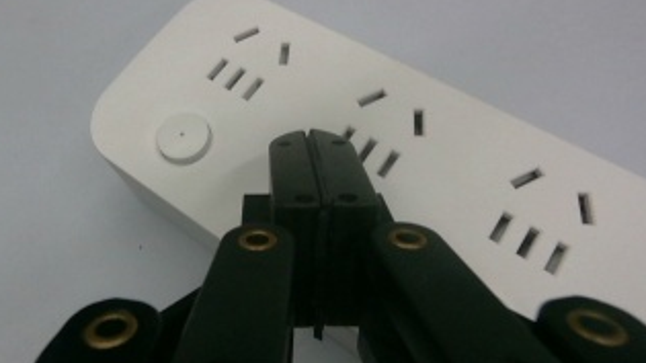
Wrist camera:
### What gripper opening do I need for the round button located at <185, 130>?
Somewhere near 1.4 centimeters.

